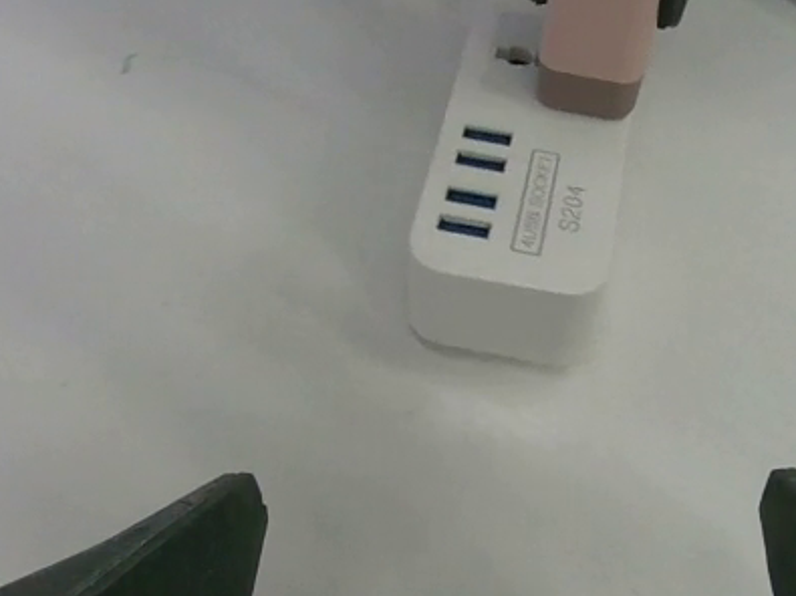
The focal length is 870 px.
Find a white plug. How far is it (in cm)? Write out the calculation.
Location: (512, 236)
Edges: (444, 127), (624, 169)
Size in the image = sqrt((624 - 444)^2 + (169 - 127)^2) = 185 px
Actual size ≈ 4.8 cm
Distance = focal length * actual size / size in the image = 870 * 4.8 / 185 = 22.6 cm
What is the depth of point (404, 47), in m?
0.300
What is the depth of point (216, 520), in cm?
12.6
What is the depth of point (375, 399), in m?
0.235
